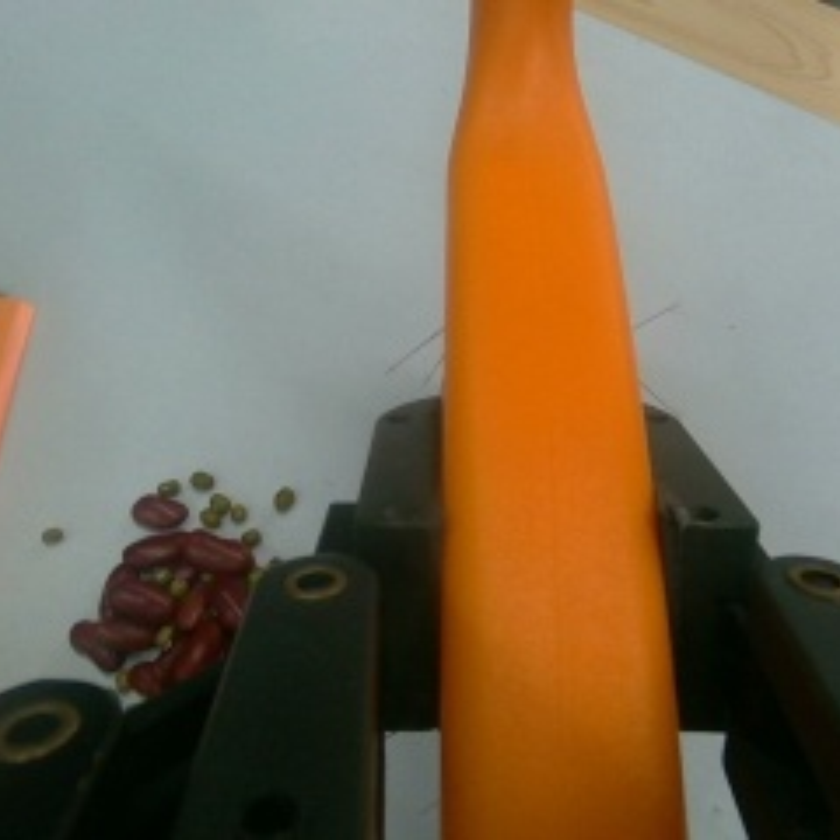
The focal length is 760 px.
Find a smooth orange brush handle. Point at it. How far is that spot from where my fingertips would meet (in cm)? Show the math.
Where the fingertips would meet: at (513, 463), depth ≈ 11.2 cm
Smooth orange brush handle: at (561, 761), depth ≈ 6.7 cm
Forward = object depth - fingertip depth = 6.7 - 11.2 = -4.5 cm
Right of the fingertips ≈ 0.1 cm
Down from the fingertips ≈ 2.4 cm
Straight-line distance = sqrt(forward^2 + right^2 + down^2) = sqrt((-4.5)^2 + 0.1^2 + 2.4^2) = 5.1 cm
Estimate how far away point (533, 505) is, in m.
0.080
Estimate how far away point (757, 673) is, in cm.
7.1
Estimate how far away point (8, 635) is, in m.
0.171
